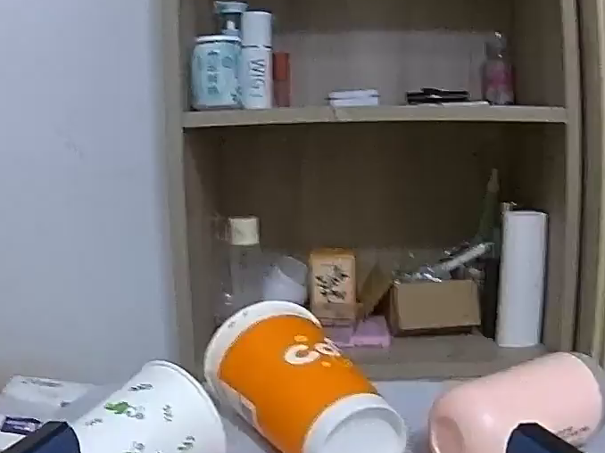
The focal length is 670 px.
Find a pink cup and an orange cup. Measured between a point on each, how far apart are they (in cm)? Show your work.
Pink cup: pixel (562, 392), depth ≈ 36.9 cm
Orange cup: pixel (269, 360), depth ≈ 40.5 cm
Offset in the image plane ≈ 17.6 cm
Depth offset = 40.5 - 36.9 = 3.6 cm
Distance = sqrt(offset in the image plane^2 + depth offset^2) = sqrt(17.6^2 + 3.6^2) = 18.0 cm
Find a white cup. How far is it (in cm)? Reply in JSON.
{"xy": [155, 432], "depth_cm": 34.3}
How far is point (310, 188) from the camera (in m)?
1.039
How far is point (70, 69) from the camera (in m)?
1.103
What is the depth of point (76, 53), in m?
1.097
